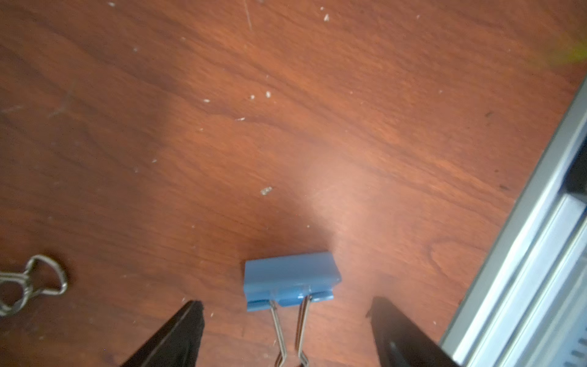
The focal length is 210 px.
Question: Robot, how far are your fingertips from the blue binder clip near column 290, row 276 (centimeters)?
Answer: about 2.0 cm

